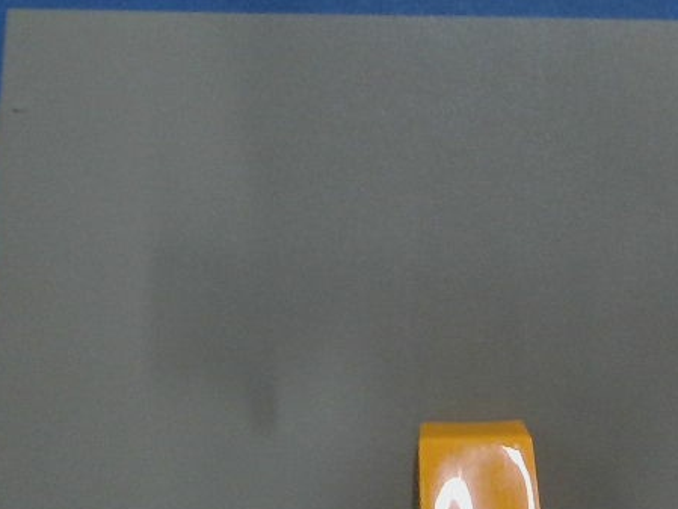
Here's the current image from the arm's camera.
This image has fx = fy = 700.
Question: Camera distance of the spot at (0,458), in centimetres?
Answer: 23.3 cm.

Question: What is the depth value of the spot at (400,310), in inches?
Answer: 8.5 in.

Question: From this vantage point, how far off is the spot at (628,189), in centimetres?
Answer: 20.6 cm.

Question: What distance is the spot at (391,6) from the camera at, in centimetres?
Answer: 21.6 cm.

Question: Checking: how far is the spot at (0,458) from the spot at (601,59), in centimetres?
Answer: 22.6 cm.

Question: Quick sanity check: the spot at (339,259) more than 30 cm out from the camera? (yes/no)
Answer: No.

